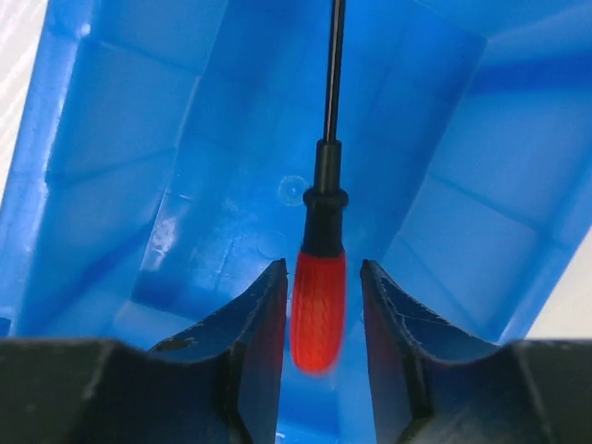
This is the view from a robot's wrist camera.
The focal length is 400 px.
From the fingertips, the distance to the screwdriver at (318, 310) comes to 1.6 cm.
